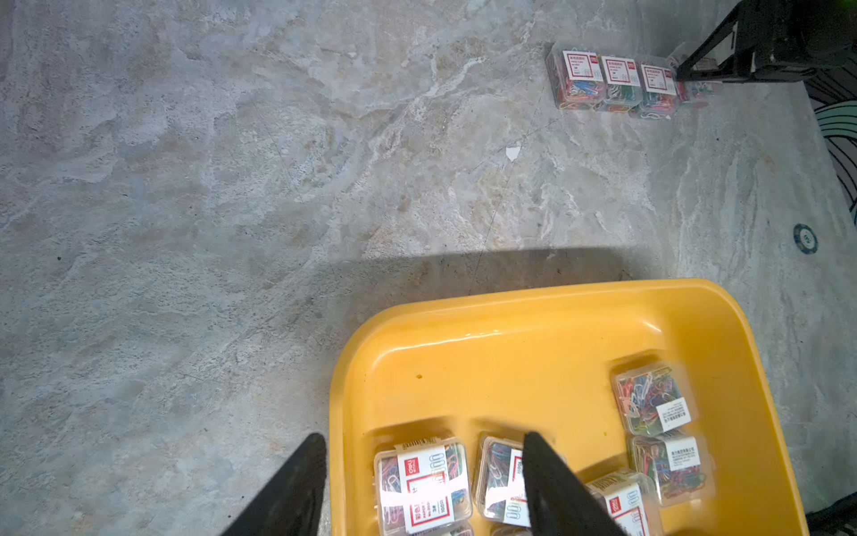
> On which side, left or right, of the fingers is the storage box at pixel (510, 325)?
From what I can see, right.
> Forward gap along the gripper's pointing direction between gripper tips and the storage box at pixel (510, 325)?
The storage box at pixel (510, 325) is 16.2 centimetres ahead.
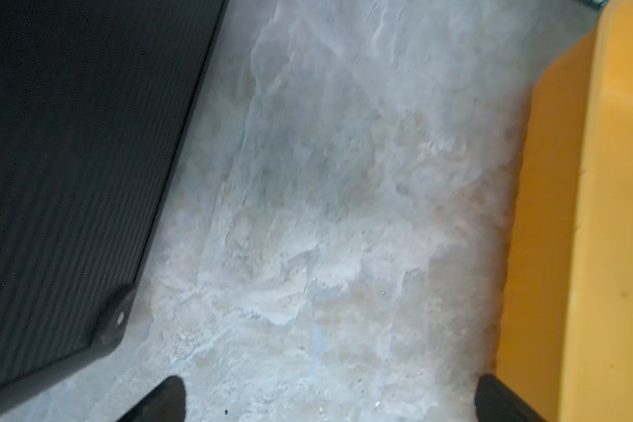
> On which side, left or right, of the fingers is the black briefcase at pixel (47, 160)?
From what I can see, left.
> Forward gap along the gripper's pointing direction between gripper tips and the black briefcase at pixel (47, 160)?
The black briefcase at pixel (47, 160) is 2.6 centimetres ahead.
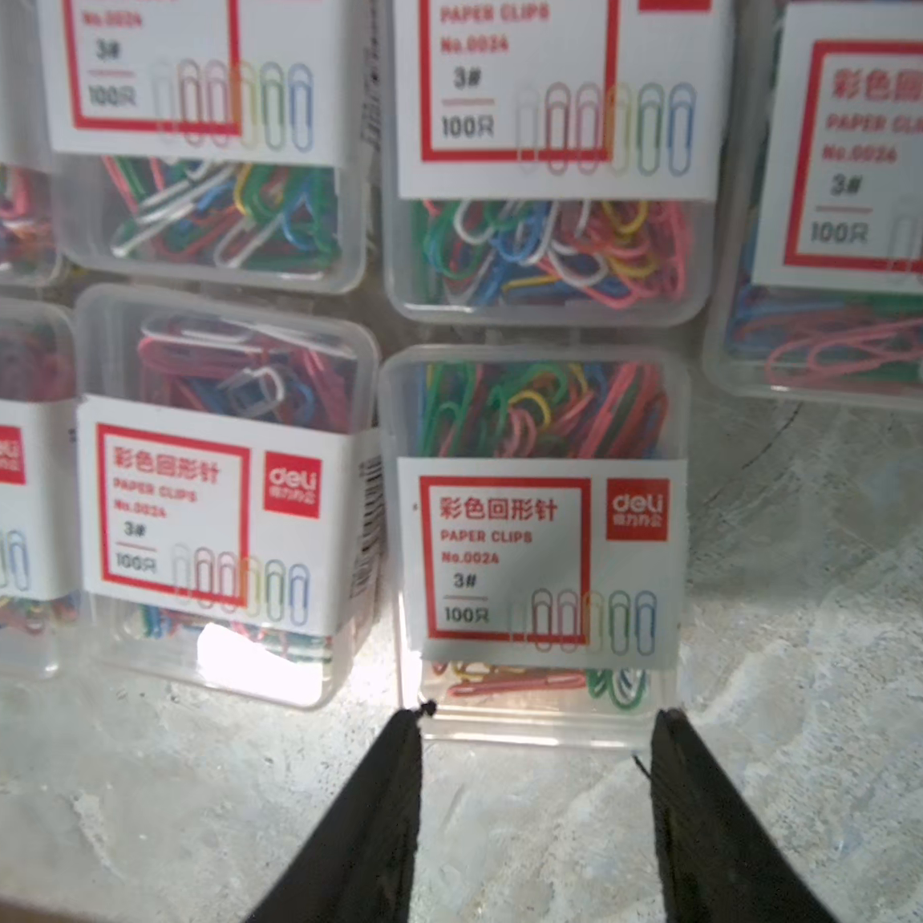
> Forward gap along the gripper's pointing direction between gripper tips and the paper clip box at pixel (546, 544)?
The paper clip box at pixel (546, 544) is 1.1 centimetres ahead.
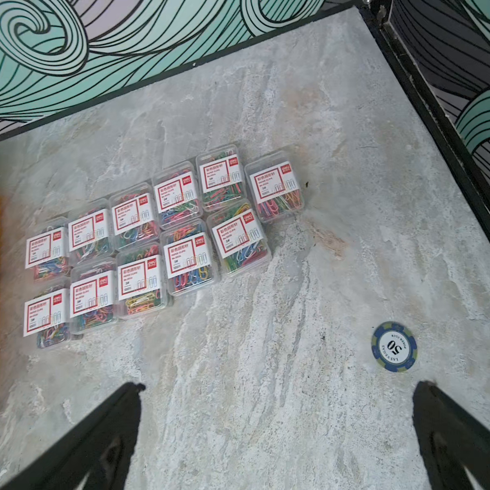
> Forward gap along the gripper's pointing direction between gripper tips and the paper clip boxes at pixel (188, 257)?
The paper clip boxes at pixel (188, 257) are 19.0 centimetres ahead.
